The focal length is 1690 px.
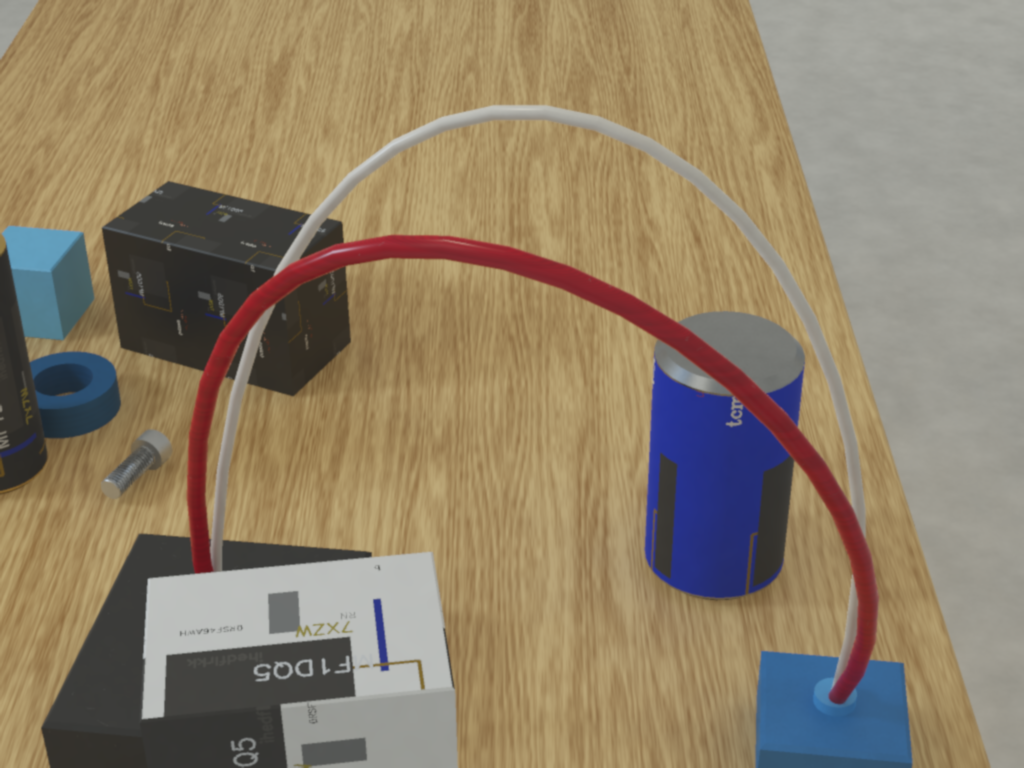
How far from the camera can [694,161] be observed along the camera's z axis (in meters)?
1.17

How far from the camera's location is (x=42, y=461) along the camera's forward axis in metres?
0.86

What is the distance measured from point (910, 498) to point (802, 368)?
1.22 metres

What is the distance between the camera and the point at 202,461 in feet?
2.06

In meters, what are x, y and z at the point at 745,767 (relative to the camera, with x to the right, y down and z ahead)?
(0.097, 0.159, 0.697)

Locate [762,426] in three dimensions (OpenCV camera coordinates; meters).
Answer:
(0.108, 0.018, 0.728)

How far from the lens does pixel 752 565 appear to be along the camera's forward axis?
2.531ft

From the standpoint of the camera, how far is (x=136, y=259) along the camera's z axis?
36.48 inches

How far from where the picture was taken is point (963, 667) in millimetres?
1670

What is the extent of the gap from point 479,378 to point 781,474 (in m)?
0.24

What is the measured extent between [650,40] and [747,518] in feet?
2.24

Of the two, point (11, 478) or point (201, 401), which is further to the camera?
point (11, 478)

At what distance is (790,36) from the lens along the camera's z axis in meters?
3.03

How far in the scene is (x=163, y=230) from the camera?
3.023 ft

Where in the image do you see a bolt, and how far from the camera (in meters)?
(138, 462), 0.856 meters

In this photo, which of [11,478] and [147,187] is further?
[147,187]

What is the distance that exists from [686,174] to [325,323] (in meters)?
0.43

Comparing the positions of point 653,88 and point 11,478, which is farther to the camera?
point 653,88
